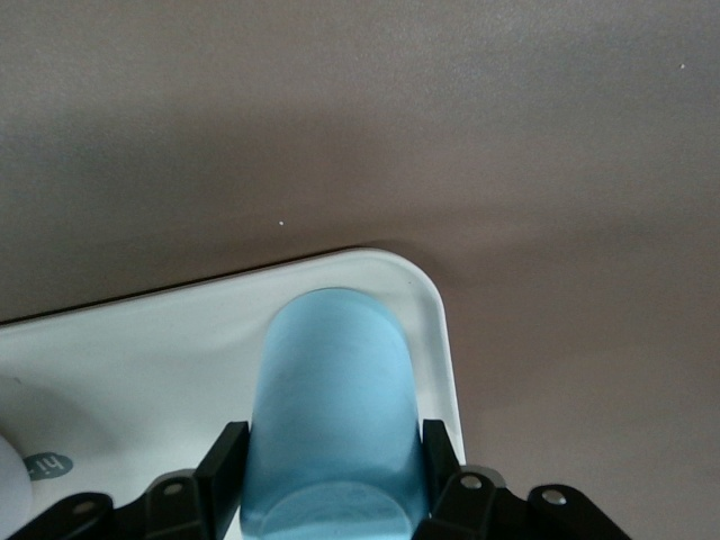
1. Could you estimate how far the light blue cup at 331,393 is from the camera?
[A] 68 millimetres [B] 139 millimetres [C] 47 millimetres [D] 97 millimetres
B
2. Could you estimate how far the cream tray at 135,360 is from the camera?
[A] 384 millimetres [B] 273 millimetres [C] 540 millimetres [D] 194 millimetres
D
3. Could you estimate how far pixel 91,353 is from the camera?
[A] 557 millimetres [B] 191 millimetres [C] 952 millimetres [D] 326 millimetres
B
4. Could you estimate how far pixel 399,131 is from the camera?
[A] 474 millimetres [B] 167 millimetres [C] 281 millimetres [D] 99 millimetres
B
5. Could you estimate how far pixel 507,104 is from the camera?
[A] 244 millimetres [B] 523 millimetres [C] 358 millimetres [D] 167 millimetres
D
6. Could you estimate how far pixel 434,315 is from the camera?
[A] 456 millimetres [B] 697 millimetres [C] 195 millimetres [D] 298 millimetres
C
